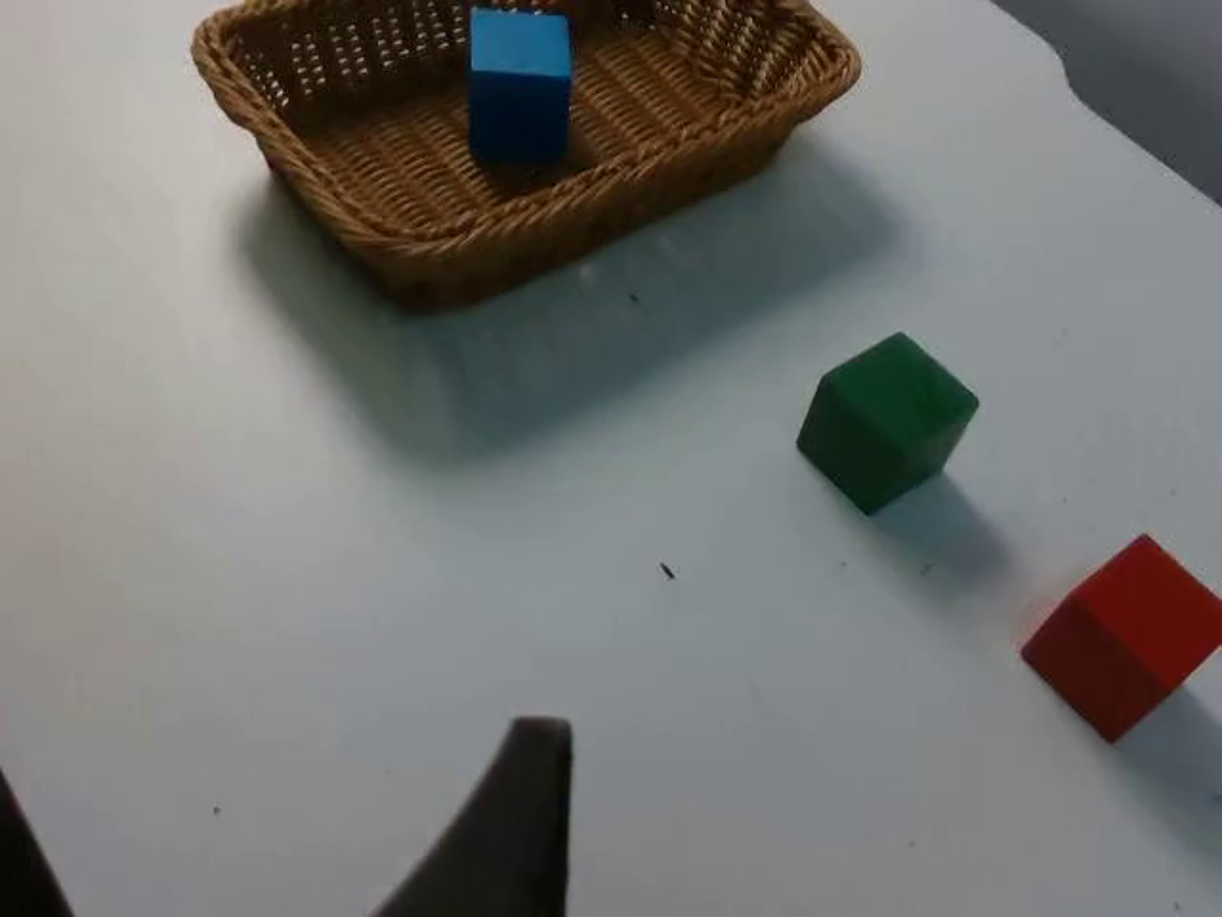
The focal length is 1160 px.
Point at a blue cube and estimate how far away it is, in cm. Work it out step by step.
Pixel: (518, 81)
Edges: (468, 86), (571, 86)
Apparent span = 571 − 468 = 103 px
Real span ≈ 5.0 cm
Distance = focal length × real span / apparent span = 1160 × 5.0 / 103 = 56.3 cm
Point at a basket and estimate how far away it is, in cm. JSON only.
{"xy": [631, 161], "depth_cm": 53.5}
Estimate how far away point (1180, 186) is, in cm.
68.4
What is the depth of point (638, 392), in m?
0.546
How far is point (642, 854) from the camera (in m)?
0.421
